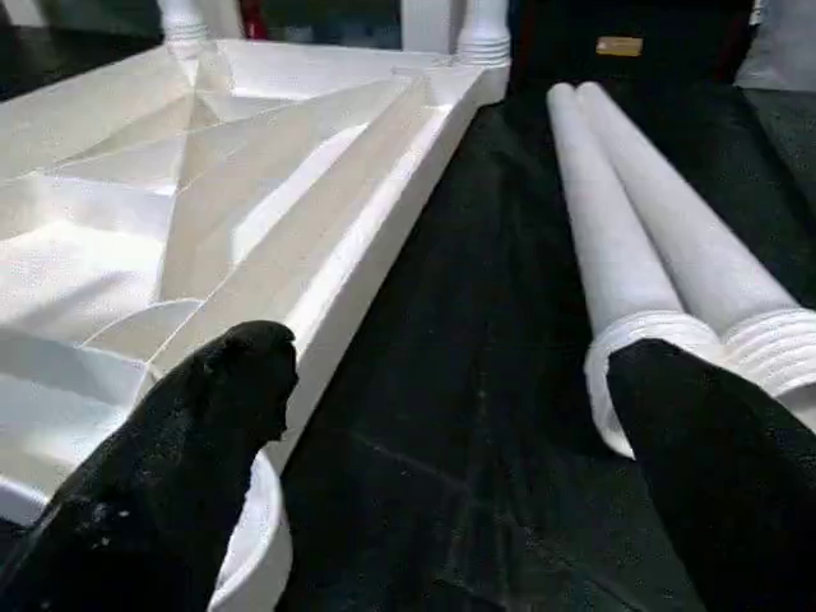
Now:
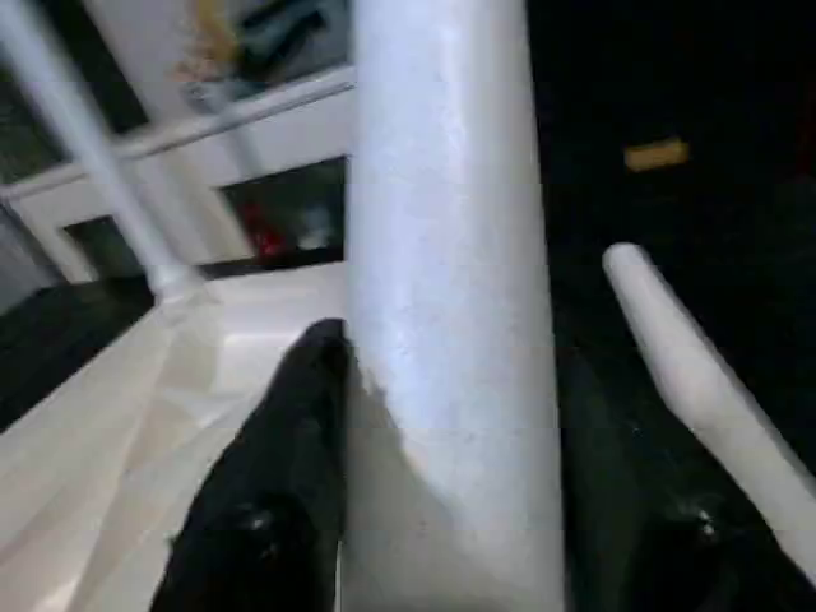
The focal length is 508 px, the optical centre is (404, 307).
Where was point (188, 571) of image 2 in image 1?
on the gripper
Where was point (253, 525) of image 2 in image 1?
on the gripper
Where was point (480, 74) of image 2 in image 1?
out of view
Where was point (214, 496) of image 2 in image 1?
on the gripper
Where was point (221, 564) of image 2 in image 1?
on the gripper
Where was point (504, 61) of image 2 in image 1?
out of view
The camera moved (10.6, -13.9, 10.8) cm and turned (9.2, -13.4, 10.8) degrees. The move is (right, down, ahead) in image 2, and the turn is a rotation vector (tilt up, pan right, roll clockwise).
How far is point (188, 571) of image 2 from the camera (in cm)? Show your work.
Same point in image 1: it moves with the camera, so can't triangulate
Estimated depth ≈ 5.4 cm
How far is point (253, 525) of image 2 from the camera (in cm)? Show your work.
Same point in image 1: it moves with the camera, so can't triangulate
Estimated depth ≈ 5.7 cm
